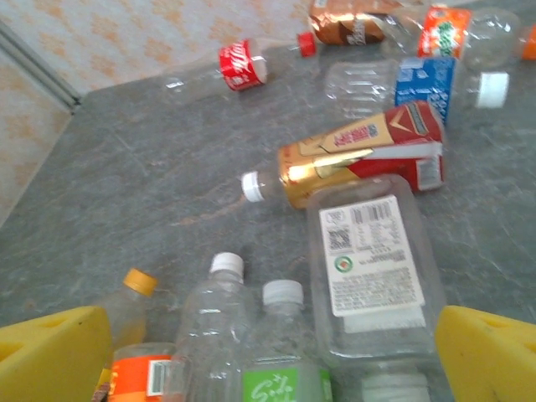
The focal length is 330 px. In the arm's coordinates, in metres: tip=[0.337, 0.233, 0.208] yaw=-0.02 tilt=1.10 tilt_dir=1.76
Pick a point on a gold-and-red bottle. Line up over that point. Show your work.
Gold-and-red bottle: at (360, 154)
Where the gripper would land: (363, 378)
Error right in the image ≈ 0.028 m
Error up in the image ≈ 0.161 m
Image right, in the arm's axes = (cos(yaw), sin(yaw)) = (cos(-0.02), sin(-0.02)) = (1.000, -0.020)
Image up, in the arm's axes = (-sin(yaw), cos(yaw)) = (0.020, 1.000)
Move = error right × image right + error up × image up = 0.028 × (1.000, -0.020) + 0.161 × (0.020, 1.000) = (0.031, 0.160) m
Target = tip + move = (0.337, 0.233) + (0.031, 0.160) = (0.368, 0.393) m
Distance to move = √(0.031² + 0.160²) = 0.163 m
Lined up to begin with (within 0.02 m)? 0.163 ≥ 0.02, so no
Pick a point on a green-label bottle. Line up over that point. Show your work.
Green-label bottle: at (280, 368)
Where the gripper would land: (363, 378)
Error right in the image ≈ -0.048 m
Error up in the image ≈ 0.006 m
Image right, in the arm's axes = (cos(yaw), sin(yaw)) = (cos(-0.02), sin(-0.02)) = (1.000, -0.020)
Image up, in the arm's axes = (-sin(yaw), cos(yaw)) = (0.020, 1.000)
Move = error right × image right + error up × image up = -0.048 × (1.000, -0.020) + 0.006 × (0.020, 1.000) = (-0.048, 0.007) m
Target = tip + move = (0.337, 0.233) + (-0.048, 0.007) = (0.289, 0.240) m
Distance to move = √((-0.048)² + 0.007²) = 0.049 m
Lined up to begin with (within 0.02 m)? 0.049 ≥ 0.02, so no
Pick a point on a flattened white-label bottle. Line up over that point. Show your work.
Flattened white-label bottle: at (373, 268)
Where the gripper would land: (363, 378)
Error right in the image ≈ 0.020 m
Error up in the image ≈ 0.067 m
Image right, in the arm's axes = (cos(yaw), sin(yaw)) = (cos(-0.02), sin(-0.02)) = (1.000, -0.020)
Image up, in the arm's axes = (-sin(yaw), cos(yaw)) = (0.020, 1.000)
Move = error right × image right + error up × image up = 0.020 × (1.000, -0.020) + 0.067 × (0.020, 1.000) = (0.021, 0.067) m
Target = tip + move = (0.337, 0.233) + (0.021, 0.067) = (0.358, 0.300) m
Distance to move = √(0.021² + 0.067²) = 0.070 m
Lined up to begin with (within 0.02 m)? 0.070 ≥ 0.02, so no
